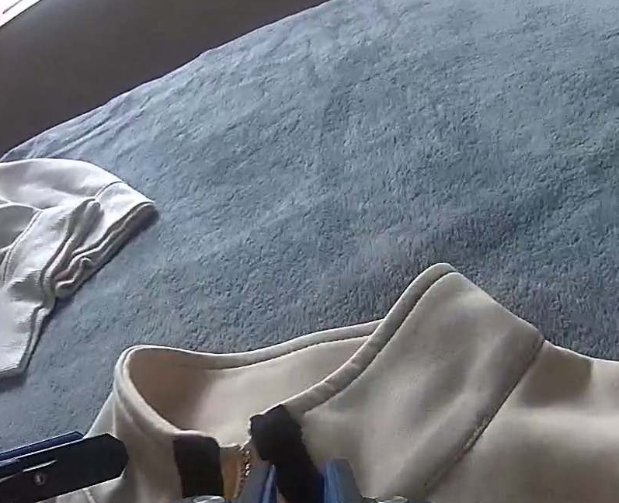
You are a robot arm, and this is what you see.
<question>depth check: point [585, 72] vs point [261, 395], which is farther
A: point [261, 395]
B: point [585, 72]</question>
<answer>B</answer>
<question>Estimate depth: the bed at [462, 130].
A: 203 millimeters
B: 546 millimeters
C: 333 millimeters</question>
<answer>C</answer>
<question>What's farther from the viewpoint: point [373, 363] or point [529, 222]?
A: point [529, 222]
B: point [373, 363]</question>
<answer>A</answer>
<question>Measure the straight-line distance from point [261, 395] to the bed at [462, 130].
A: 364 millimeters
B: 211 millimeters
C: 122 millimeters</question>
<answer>B</answer>
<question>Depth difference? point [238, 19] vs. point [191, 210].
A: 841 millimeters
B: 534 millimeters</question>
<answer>A</answer>
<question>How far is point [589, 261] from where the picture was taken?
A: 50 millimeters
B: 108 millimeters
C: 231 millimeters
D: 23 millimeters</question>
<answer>C</answer>
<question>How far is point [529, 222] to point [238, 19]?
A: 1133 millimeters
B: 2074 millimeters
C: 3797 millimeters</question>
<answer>A</answer>
